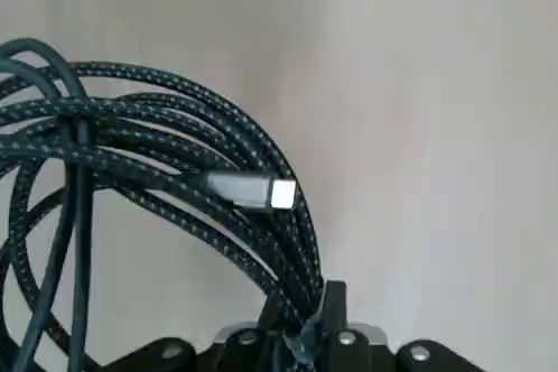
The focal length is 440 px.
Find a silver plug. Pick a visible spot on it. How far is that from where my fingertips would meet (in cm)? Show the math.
Where the fingertips would meet: at (310, 305), depth ≈ 15.6 cm
Silver plug: at (257, 192), depth ≈ 13.3 cm
Ahead = object depth - fingertip depth = 13.3 - 15.6 = -2.3 cm
Right of the fingertips ≈ -1.5 cm
Down from the fingertips ≈ -4.2 cm
Distance = sqrt(ahead^2 + right^2 + down^2) = sqrt((-2.3)^2 + (-1.5)^2 + (-4.2)^2) = 5.0 cm
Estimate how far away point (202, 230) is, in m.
0.136
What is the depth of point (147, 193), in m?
0.135
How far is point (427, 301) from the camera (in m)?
0.373
